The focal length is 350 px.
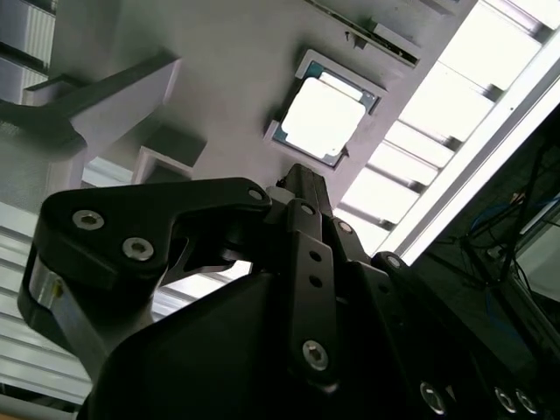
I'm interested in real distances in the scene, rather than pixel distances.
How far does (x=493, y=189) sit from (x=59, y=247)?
1362 millimetres

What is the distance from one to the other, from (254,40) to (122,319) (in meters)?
0.187

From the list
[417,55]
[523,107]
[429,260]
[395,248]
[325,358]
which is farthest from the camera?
[429,260]

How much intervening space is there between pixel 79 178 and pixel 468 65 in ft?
0.746

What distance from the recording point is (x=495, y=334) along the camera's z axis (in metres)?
1.575

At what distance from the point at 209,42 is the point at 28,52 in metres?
0.122

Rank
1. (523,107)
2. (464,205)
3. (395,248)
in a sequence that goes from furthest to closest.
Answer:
(395,248) → (464,205) → (523,107)

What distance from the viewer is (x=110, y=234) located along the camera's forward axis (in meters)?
0.076

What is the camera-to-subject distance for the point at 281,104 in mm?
229

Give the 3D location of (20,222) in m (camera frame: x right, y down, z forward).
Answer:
(-0.222, 0.013, 0.295)

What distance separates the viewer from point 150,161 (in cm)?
22.0

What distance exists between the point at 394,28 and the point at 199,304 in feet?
0.653

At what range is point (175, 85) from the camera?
22.4 centimetres

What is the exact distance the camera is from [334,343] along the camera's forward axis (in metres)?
0.070

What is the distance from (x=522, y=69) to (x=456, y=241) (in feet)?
3.771

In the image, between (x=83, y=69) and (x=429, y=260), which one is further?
(x=429, y=260)

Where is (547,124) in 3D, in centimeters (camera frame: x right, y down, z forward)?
(83.4, -25.7, 106.5)

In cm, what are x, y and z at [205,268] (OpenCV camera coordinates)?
(-2.3, 1.9, 10.9)

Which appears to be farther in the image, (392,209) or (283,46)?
(392,209)

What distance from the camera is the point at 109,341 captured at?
0.066 metres

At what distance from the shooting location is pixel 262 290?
0.279 ft

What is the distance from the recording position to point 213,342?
0.066 meters
